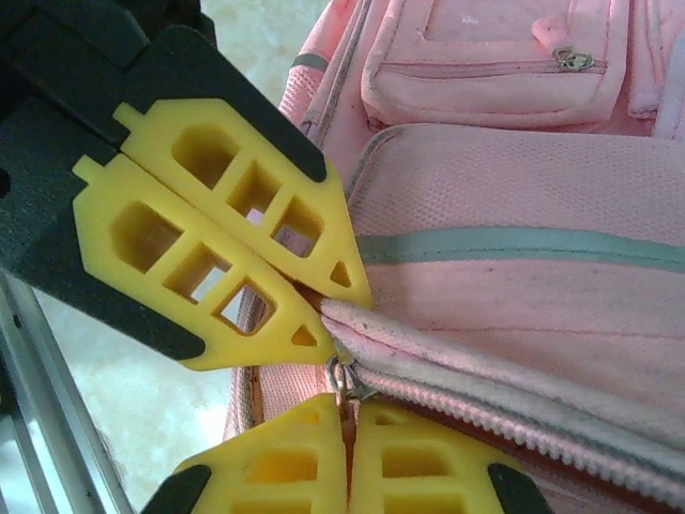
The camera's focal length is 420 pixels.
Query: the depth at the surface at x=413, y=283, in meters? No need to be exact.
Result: Depth: 0.10 meters.
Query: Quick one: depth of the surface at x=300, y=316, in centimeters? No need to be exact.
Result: Maybe 9 centimeters.
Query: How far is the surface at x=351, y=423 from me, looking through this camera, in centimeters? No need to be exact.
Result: Somewhere near 8 centimeters.
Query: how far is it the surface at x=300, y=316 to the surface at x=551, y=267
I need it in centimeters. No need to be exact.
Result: About 6 centimeters apart.
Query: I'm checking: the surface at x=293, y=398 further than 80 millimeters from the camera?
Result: Yes
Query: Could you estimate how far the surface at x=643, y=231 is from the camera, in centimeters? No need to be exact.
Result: About 10 centimeters from the camera.
